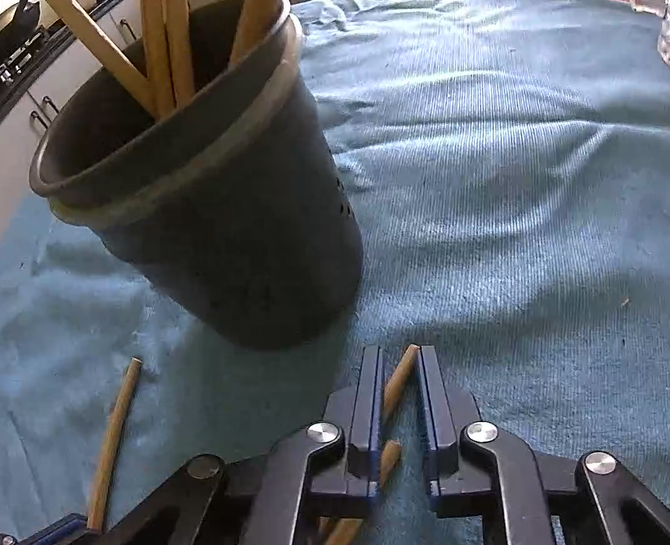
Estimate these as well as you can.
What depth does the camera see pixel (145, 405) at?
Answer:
Maybe 14.7 centimeters.
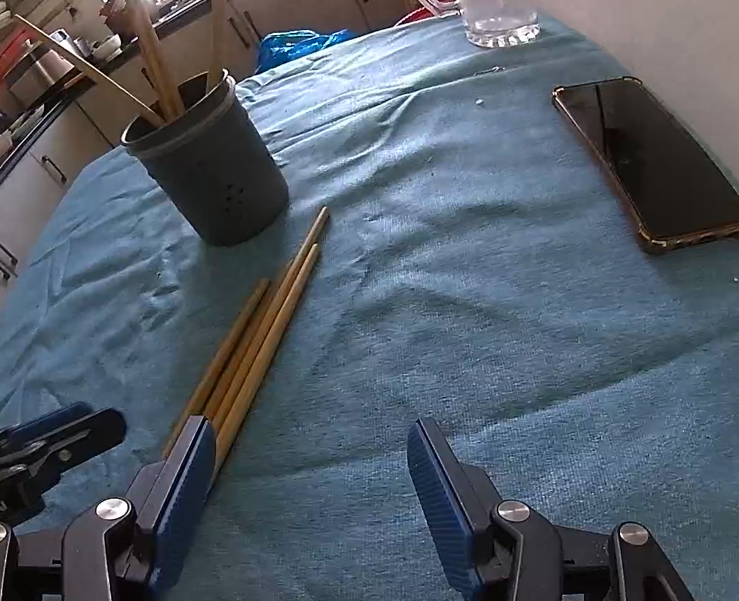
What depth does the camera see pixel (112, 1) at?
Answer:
Maybe 121.0 centimeters.
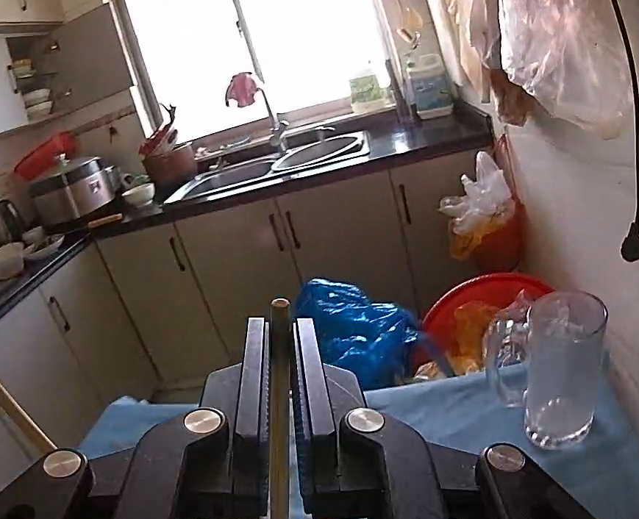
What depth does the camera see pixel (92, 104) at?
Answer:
Maybe 185.3 centimeters.
